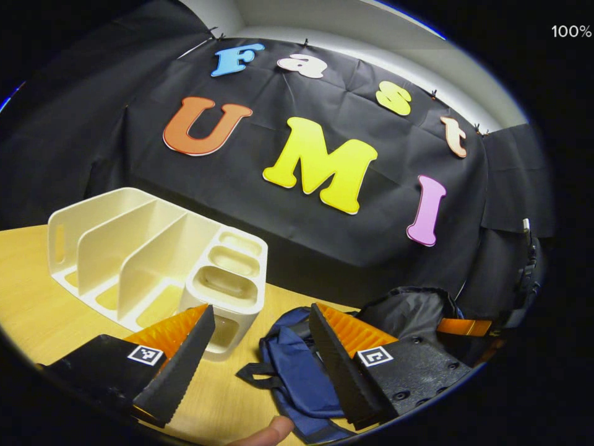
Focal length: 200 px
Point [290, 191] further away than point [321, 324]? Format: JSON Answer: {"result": true}
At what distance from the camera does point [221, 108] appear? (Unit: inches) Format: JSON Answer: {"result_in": 22.4}
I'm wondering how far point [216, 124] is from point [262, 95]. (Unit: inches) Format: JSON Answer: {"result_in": 9.0}
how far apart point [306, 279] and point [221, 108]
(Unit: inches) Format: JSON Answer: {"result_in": 30.0}
